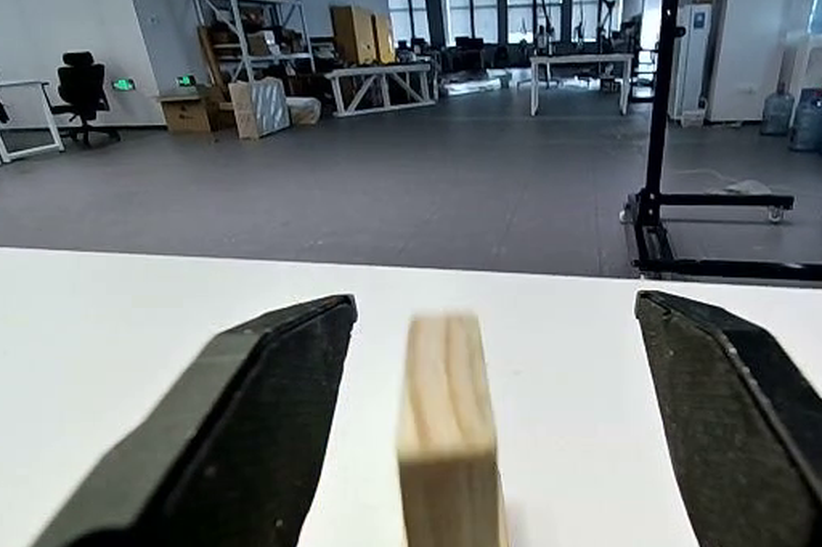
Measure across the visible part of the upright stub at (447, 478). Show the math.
Actual size ~ 1.8 cm
Edges: (401, 480), (500, 476)
Size in pixels = sqrt((500 - 401)**2 + (480 - 476)**2) = 99 px
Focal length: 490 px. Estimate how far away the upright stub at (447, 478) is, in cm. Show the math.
Depth = focal length * actual size / size in pixels = 490 * 1.8 / 99 = 8.9 cm
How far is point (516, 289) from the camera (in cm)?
38.1
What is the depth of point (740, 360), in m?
0.067
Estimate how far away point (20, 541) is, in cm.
20.3
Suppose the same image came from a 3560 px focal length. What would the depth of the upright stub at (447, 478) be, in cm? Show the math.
Depth = focal length * actual size / size in pixels = 3560 * 1.8 / 99 = 64.7 cm
